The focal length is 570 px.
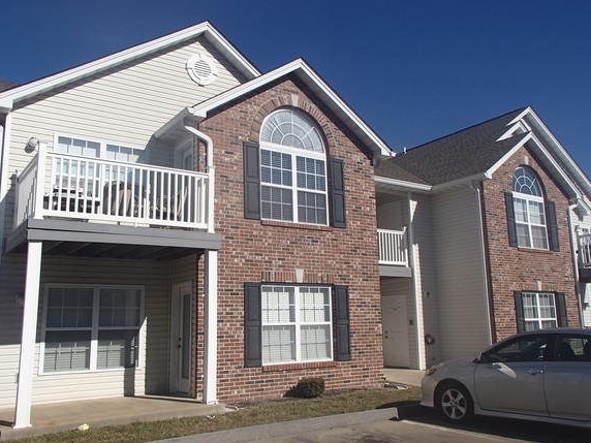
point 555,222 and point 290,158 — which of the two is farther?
point 555,222

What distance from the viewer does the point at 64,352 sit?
11228 millimetres

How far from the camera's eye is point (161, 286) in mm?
12495

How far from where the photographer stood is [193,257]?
38.3ft

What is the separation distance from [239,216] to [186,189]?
1.23 meters

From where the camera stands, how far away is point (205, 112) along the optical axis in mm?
11571

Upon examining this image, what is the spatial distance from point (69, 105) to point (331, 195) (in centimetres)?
603

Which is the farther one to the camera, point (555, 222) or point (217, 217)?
point (555, 222)

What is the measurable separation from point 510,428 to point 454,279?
29.1ft

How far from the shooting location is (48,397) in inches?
426

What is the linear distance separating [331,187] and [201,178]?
367 cm

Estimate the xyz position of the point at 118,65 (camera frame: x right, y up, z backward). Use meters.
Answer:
(-3.99, 3.51, -12.86)

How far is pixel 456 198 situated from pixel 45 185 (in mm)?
11821

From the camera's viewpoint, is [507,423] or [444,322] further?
[444,322]

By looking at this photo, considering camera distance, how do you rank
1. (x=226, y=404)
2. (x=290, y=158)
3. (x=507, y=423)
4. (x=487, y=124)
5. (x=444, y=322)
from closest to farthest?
(x=507, y=423)
(x=226, y=404)
(x=290, y=158)
(x=444, y=322)
(x=487, y=124)

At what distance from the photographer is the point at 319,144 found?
44.5 ft

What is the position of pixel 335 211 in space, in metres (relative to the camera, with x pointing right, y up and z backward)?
(0.92, 0.24, -13.28)

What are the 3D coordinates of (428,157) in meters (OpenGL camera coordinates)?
(4.93, 2.38, -21.22)

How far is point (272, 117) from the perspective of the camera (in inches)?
509

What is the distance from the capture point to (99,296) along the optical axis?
11787 mm

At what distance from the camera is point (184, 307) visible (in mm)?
12135

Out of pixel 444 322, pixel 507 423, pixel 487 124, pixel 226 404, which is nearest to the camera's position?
pixel 507 423

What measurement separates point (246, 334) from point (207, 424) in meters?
2.75
